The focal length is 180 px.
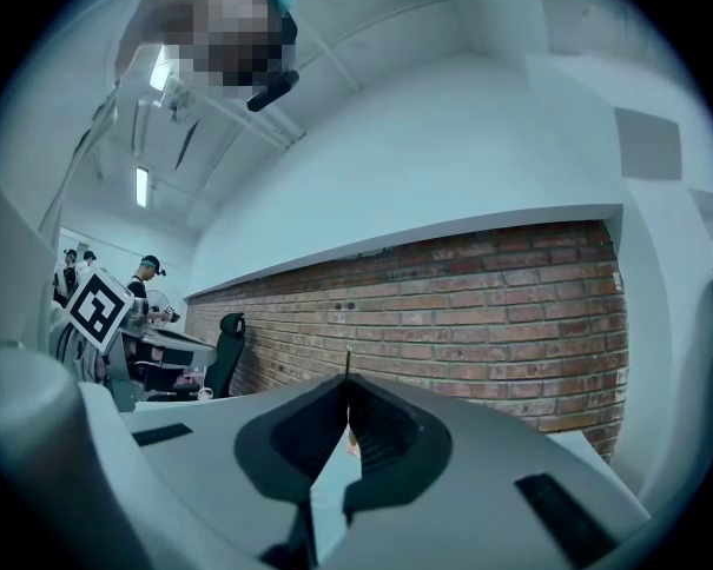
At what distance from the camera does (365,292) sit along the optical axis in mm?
748

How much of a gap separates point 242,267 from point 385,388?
1440mm

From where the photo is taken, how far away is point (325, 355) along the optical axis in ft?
2.543

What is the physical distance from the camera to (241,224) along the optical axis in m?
1.518

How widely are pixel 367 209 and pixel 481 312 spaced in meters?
0.562

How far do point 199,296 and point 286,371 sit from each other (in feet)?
9.062

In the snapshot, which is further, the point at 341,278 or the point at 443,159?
the point at 341,278

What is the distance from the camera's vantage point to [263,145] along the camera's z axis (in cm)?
161.1

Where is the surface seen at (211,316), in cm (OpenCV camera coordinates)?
(-178.4, 38.1, 181.1)

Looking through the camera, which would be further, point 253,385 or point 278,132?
point 278,132

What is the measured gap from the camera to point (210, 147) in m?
1.545

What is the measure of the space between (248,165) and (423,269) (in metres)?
2.552

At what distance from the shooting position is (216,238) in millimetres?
2028

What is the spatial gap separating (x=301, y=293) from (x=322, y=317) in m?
0.221

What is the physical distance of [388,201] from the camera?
0.636 meters

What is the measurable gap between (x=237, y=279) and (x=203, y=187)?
2341mm

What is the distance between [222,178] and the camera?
2021 mm

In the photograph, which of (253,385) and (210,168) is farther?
(210,168)

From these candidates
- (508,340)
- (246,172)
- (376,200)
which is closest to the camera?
(508,340)

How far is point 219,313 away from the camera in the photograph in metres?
1.653

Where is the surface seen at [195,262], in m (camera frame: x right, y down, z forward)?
(-3.095, -0.453, 2.696)

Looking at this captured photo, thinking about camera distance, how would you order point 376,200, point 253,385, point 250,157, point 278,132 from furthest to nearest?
point 250,157 → point 278,132 → point 253,385 → point 376,200

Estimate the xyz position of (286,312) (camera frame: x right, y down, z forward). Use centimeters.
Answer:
(-40.9, 16.3, 99.7)
